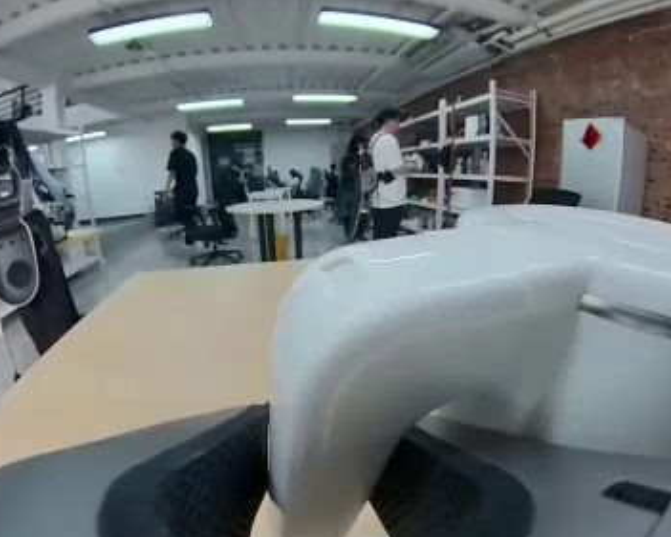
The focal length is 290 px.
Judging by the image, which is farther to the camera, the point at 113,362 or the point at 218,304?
the point at 218,304

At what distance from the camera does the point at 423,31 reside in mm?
2334

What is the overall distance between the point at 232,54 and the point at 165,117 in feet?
6.926

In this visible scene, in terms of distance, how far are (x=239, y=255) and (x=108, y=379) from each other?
3.322 metres

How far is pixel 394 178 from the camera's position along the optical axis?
8.731 ft

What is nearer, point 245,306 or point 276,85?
point 245,306

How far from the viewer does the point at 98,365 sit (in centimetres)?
35.9

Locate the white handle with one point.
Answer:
(366, 354)

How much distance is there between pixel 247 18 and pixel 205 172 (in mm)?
3031

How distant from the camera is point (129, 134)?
4.414 metres

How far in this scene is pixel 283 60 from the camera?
3543 mm

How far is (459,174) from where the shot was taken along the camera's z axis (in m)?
3.214

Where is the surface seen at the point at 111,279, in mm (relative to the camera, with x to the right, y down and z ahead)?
(-2622, 137, 2837)

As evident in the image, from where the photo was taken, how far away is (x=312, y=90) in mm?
4856

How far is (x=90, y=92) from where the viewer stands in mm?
3211

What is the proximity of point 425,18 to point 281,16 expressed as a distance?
1.639 meters

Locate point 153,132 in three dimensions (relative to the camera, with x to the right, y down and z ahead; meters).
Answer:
(-3.381, -2.583, 4.533)

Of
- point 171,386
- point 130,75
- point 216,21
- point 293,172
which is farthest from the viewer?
point 293,172
